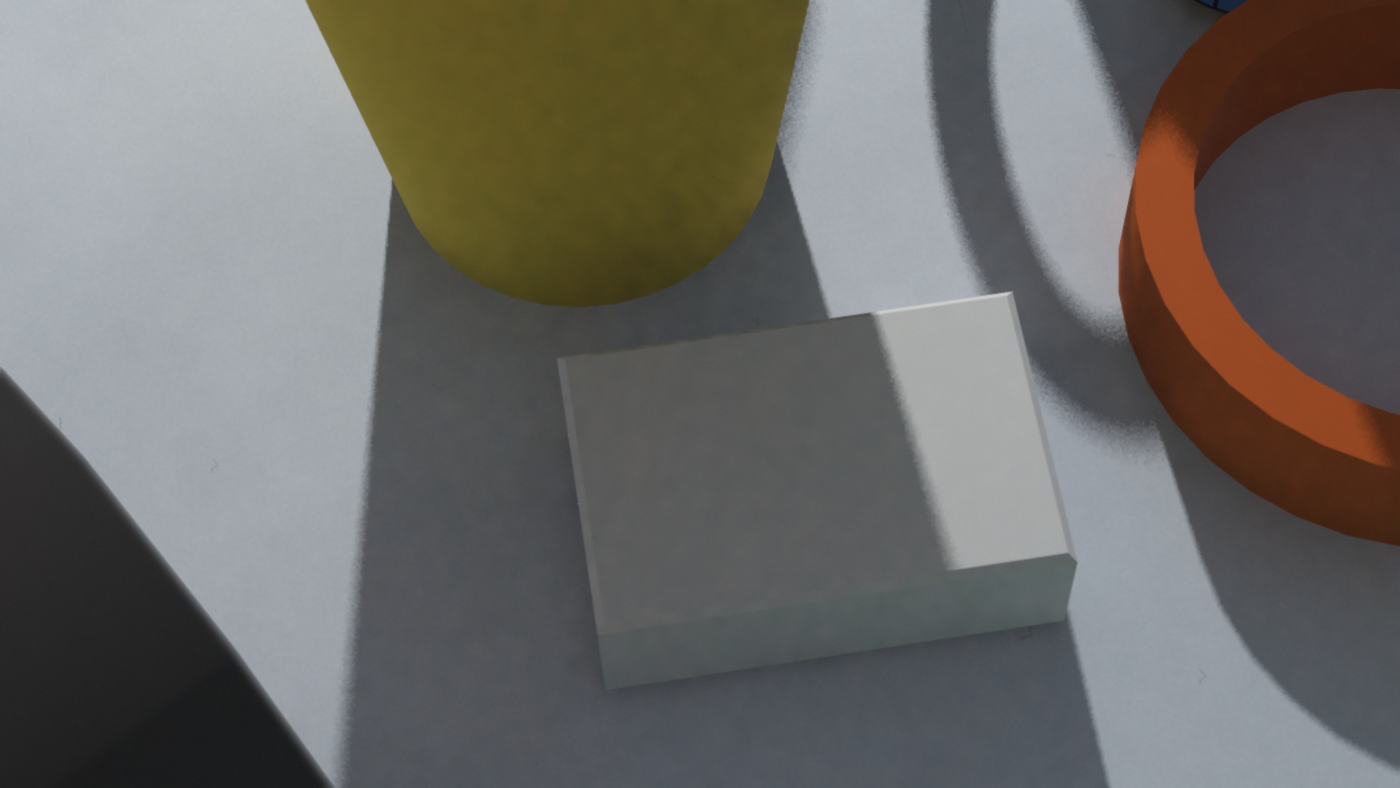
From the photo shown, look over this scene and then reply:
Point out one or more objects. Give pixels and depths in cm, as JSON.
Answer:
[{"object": "block", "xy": [815, 490], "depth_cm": 40.1}]

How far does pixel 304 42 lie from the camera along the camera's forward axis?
0.469 m

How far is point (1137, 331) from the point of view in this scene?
0.432 m

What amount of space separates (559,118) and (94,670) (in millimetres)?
188

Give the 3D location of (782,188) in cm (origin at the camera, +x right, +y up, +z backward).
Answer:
(1.4, 3.4, -45.3)

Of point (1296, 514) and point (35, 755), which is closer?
point (35, 755)

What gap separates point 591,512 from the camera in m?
0.400

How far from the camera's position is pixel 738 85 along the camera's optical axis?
394 millimetres

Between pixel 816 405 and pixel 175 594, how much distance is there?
0.209 meters

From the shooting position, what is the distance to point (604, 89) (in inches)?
14.73

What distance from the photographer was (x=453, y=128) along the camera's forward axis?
0.389 m

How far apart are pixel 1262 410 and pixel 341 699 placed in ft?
0.471

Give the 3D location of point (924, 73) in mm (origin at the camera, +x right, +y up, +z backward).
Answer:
(38, 54, -463)

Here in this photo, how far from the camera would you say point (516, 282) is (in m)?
0.438

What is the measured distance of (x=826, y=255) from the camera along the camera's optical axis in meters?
0.447

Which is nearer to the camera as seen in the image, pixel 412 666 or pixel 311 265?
pixel 412 666

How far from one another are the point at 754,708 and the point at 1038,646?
44 mm
